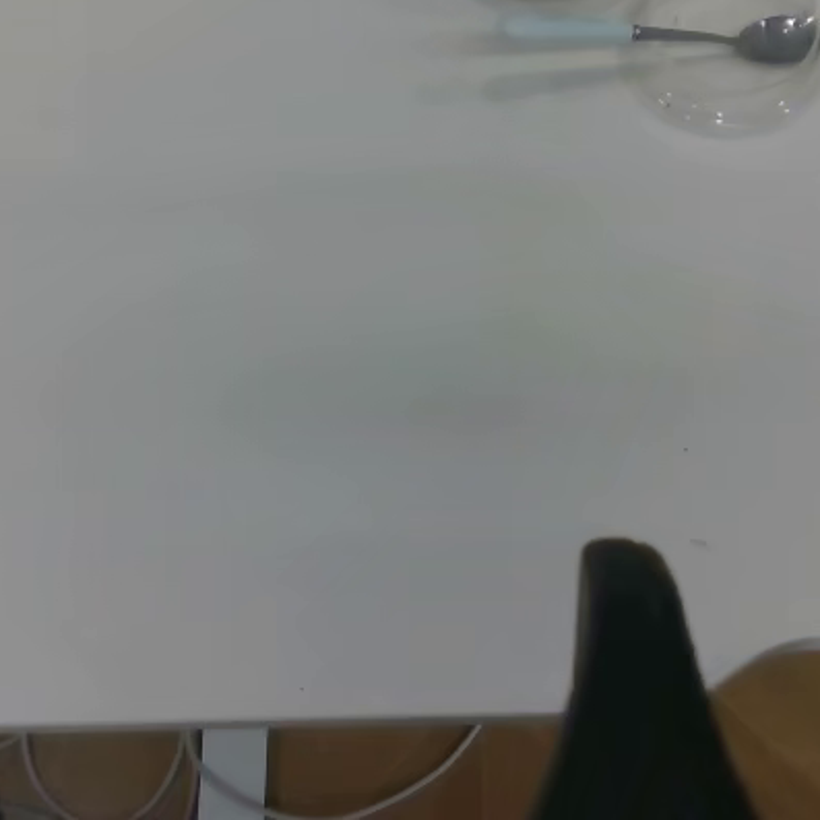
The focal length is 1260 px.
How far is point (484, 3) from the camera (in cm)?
58.3
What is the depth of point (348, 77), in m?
0.567
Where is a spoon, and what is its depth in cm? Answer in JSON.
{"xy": [777, 40], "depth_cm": 56.6}
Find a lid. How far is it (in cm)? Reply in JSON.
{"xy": [701, 87], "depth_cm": 55.8}
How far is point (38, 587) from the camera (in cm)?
47.2
